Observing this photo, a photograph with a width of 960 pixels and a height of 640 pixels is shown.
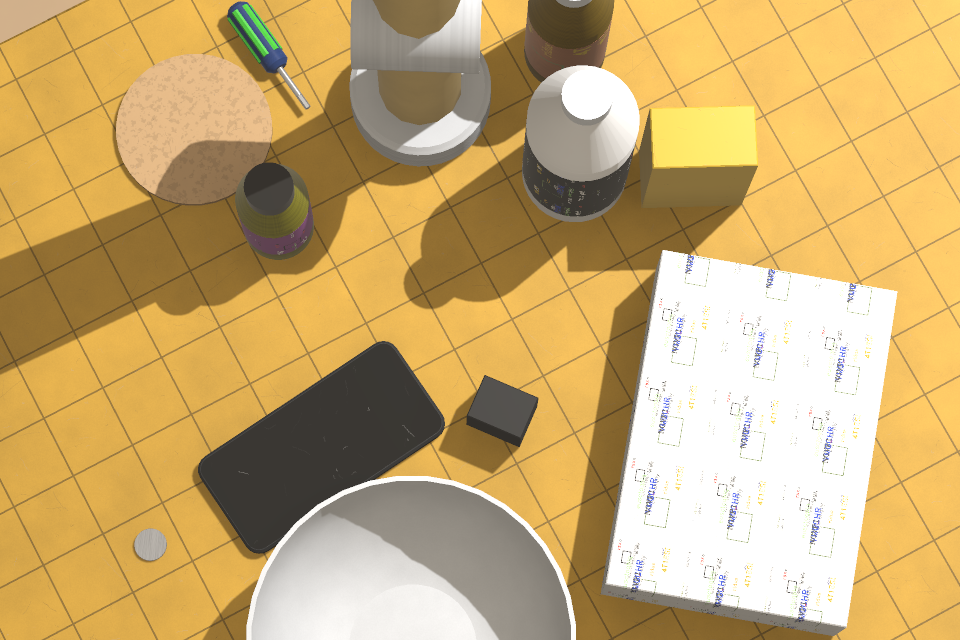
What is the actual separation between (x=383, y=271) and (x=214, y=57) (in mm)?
178

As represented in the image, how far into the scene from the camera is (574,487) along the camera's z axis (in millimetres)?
1718

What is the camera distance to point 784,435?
5.469 feet

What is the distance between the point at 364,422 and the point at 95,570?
19.0cm

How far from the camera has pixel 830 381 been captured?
1674 mm

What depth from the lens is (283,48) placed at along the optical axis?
1774mm

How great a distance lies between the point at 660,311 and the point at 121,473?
35.2cm

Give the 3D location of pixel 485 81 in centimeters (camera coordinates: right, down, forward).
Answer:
(0.3, -15.1, 173.5)

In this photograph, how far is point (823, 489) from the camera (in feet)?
5.448

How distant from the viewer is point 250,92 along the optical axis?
1.764m

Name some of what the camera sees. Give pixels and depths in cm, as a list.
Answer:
- coin [150, 544]: 170.6 cm
- box [750, 443]: 166.6 cm

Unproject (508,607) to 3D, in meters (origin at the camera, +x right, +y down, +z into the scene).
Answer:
(0.018, 0.177, 1.688)

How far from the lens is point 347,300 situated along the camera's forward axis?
5.711 ft

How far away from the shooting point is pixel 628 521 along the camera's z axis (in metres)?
1.655

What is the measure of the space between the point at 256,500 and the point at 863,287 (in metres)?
0.398
